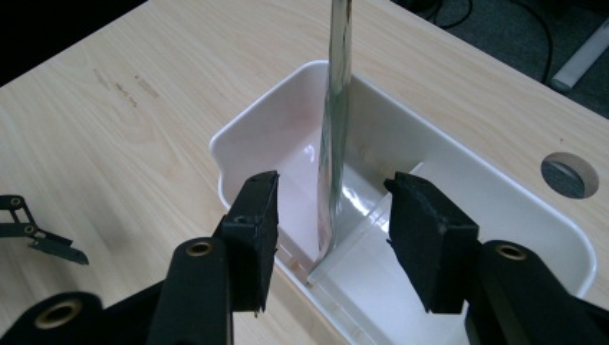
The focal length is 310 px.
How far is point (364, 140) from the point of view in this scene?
0.959 feet

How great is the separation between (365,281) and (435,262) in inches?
8.19

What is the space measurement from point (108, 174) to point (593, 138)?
50.2 centimetres

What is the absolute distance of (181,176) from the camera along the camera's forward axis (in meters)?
0.33

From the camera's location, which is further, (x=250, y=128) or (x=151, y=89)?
(x=151, y=89)

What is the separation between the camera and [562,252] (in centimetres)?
19.6

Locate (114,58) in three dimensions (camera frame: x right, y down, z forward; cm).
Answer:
(-25.0, -15.0, 40.7)

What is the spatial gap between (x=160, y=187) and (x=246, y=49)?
20.2 centimetres

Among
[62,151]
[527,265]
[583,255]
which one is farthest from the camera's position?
[62,151]

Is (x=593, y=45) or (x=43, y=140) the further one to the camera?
(x=593, y=45)

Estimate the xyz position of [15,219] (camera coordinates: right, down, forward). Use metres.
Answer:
(-0.215, 0.035, 0.231)

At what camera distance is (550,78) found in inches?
45.56

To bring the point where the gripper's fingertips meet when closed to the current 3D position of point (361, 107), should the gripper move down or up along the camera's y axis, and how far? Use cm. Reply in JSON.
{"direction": "up", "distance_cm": 6.2}

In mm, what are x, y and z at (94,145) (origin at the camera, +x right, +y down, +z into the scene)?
(-237, -30, 350)

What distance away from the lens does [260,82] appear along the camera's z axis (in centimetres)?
37.1

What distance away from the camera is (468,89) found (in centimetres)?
34.7

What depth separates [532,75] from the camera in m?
1.17

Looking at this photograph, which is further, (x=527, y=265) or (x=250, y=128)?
(x=250, y=128)

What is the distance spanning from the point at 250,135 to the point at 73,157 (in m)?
0.23

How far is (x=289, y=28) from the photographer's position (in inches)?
16.10

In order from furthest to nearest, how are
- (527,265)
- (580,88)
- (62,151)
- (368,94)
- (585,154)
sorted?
(580,88) → (62,151) → (585,154) → (368,94) → (527,265)

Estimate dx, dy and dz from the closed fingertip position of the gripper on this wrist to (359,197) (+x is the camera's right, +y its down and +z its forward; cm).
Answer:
(4.5, 1.8, 19.2)

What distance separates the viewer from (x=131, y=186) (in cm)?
32.4

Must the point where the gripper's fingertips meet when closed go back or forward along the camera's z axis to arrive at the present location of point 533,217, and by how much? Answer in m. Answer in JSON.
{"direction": "forward", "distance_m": 0.091}

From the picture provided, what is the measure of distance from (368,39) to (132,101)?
0.30 m

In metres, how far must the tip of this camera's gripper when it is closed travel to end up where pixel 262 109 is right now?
0.16
